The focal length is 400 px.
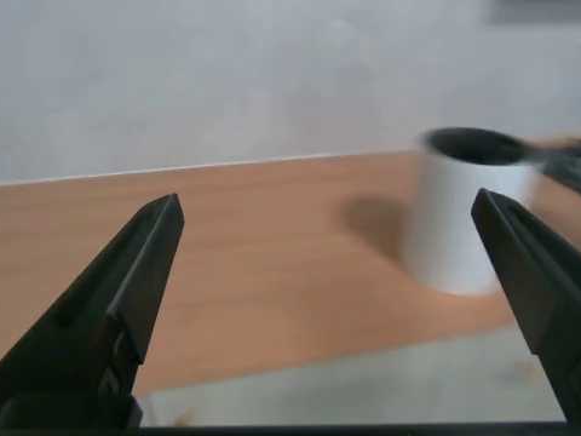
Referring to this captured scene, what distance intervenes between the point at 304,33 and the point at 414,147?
15.98 inches

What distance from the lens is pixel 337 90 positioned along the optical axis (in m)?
0.928

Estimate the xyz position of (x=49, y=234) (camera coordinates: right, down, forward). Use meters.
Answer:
(-0.425, 0.029, 0.700)

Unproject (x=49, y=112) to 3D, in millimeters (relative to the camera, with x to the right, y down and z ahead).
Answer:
(-498, -219, 821)

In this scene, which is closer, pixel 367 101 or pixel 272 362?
pixel 272 362

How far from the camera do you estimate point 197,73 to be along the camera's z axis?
844 mm

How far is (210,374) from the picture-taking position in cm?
44.6

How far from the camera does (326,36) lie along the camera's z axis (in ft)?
2.812

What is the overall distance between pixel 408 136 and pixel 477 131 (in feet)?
1.637

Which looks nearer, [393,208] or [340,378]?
[340,378]

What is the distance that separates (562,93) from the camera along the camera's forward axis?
3.524 ft

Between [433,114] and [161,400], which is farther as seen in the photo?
[433,114]

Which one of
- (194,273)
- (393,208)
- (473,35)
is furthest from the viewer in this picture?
(473,35)

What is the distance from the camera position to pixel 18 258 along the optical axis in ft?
2.103

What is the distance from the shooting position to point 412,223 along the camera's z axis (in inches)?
22.50

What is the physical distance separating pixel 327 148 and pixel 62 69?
1.965 ft

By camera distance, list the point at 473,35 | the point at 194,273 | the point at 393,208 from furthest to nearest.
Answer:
1. the point at 473,35
2. the point at 393,208
3. the point at 194,273

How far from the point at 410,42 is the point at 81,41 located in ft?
2.285

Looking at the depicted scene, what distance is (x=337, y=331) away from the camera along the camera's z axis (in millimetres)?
500

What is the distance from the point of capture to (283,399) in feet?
1.621

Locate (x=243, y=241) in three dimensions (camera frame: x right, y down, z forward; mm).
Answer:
(-79, 40, 673)

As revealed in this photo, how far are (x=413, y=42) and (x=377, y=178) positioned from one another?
0.328 m

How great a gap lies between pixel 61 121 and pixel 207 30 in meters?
0.362
